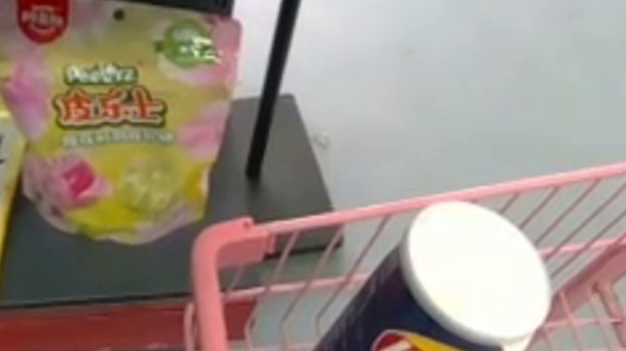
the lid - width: 0.07 meters.
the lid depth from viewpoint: 0.38 meters.
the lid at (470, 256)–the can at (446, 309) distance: 0.03 meters.
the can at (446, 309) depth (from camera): 0.36 meters.
